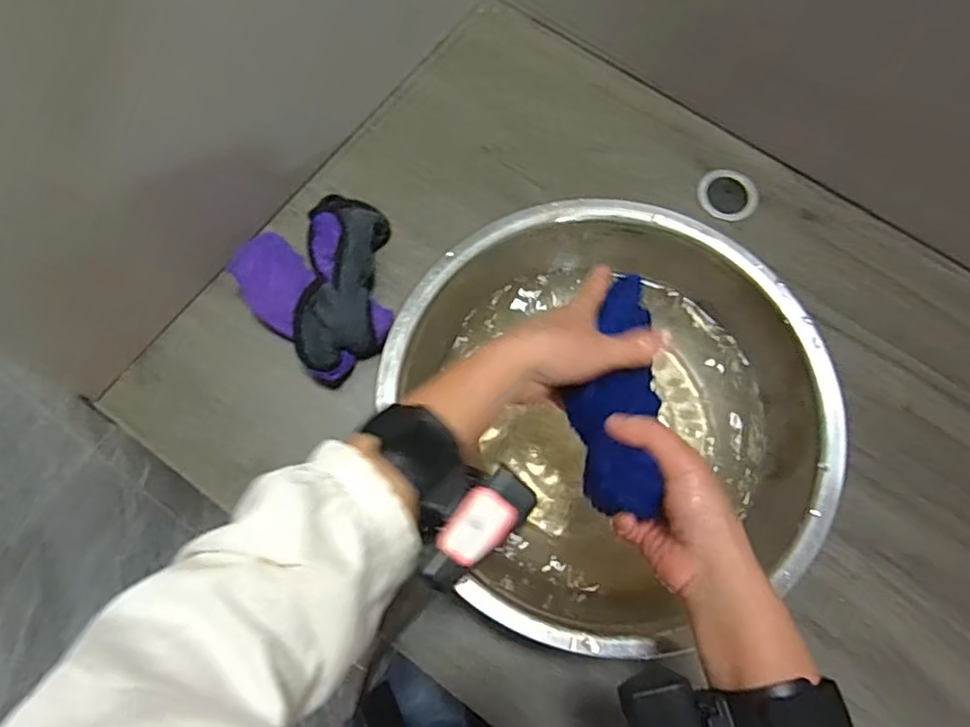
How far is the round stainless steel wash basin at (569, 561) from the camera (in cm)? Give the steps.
Opposite edges: (374, 407), (846, 407)
Real size ≈ 38.6 cm
Size in pixels = 846 - 374 = 472 px
Focal length ≈ 620 px
Distance = focal length × real size / size in pixels = 620 × 38.6 / 472 = 50.7 cm
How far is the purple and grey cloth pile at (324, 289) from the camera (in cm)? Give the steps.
Opposite edges: (261, 232), (370, 358)
Real size ≈ 14.7 cm
Size in pixels = √((370 - 261)² + (358 - 232)²) = 167 px
Distance = focal length × real size / size in pixels = 620 × 14.7 / 167 = 54.6 cm
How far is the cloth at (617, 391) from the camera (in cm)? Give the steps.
Opposite edges: (618, 275), (646, 520)
Real size ≈ 15.2 cm
Size in pixels = √((646 - 618)² + (520 - 275)²) = 247 px
Distance = focal length × real size / size in pixels = 620 × 15.2 / 247 = 38.2 cm
